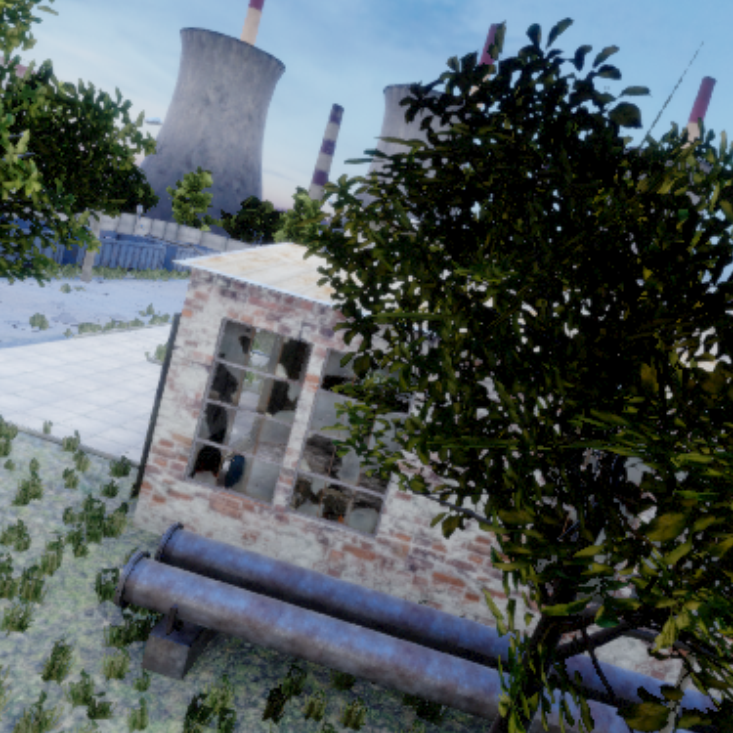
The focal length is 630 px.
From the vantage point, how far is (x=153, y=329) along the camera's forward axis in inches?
1185

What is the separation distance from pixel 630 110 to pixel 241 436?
15786 mm

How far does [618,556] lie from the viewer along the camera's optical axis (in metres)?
3.77

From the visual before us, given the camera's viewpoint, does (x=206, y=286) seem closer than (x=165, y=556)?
No

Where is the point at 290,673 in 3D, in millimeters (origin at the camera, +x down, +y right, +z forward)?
(4192, -1011, 8843)

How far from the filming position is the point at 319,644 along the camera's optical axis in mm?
8195

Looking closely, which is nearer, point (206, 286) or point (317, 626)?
point (317, 626)

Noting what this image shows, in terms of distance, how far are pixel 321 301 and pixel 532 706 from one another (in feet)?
25.8

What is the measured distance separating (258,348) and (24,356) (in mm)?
12320

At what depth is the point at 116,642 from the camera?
8.92 meters

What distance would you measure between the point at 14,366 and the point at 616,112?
1969cm

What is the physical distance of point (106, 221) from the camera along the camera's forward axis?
2184 inches

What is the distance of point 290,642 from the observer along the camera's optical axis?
823 centimetres

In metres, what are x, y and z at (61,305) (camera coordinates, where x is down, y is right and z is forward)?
(-2.86, -13.94, 29.81)

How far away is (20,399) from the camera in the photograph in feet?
55.9

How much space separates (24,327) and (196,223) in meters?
49.4

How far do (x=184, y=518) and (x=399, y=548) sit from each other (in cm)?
403

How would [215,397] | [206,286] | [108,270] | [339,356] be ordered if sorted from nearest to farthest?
1. [206,286]
2. [215,397]
3. [339,356]
4. [108,270]

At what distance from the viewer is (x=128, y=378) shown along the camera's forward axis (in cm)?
2136

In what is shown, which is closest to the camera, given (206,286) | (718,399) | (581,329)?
(581,329)

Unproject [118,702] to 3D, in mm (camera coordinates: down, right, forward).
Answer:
(4075, -2987, 8010)

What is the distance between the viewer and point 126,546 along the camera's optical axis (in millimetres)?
11440
